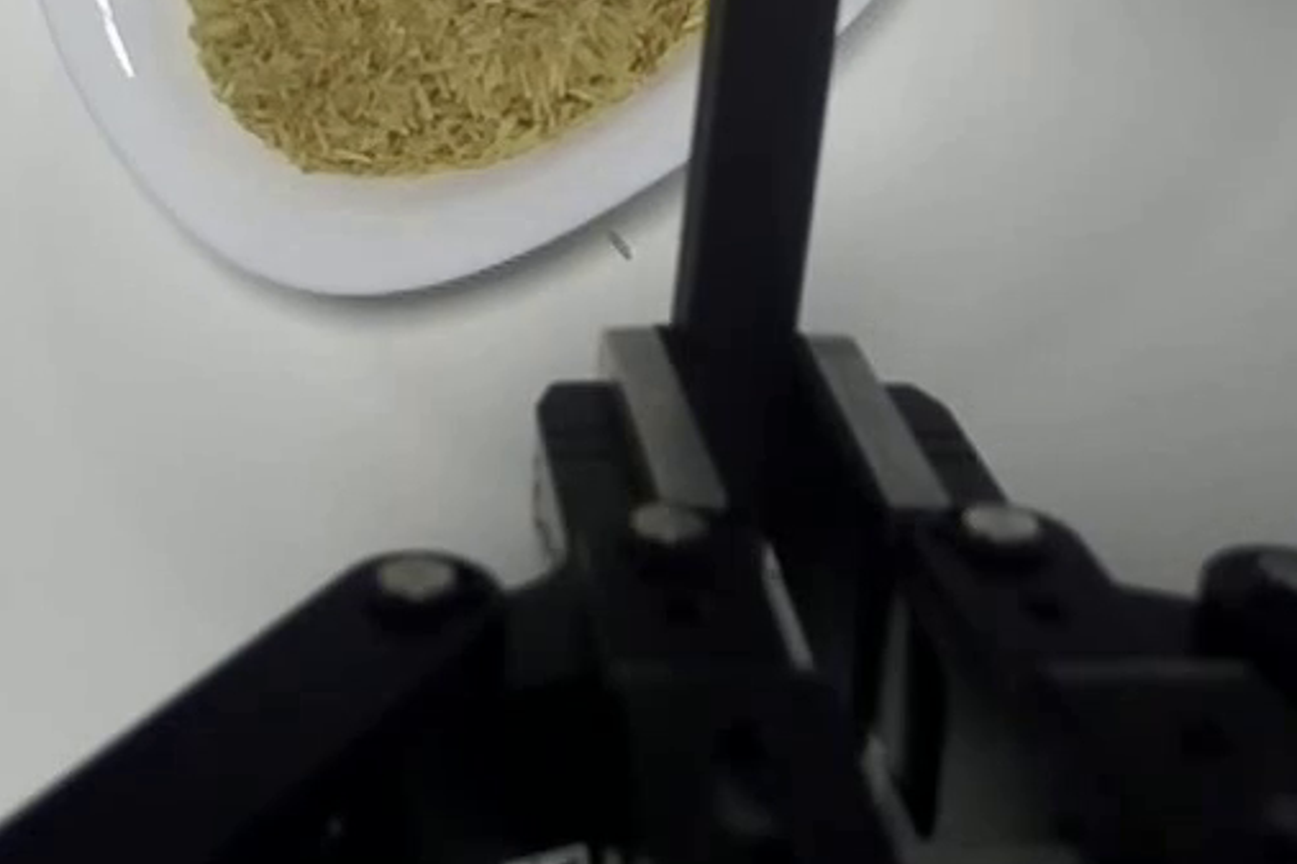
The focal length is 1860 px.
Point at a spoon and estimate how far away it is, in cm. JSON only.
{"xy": [772, 57], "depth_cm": 16.0}
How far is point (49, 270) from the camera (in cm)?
45.5
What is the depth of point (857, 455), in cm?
14.6
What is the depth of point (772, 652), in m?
0.11
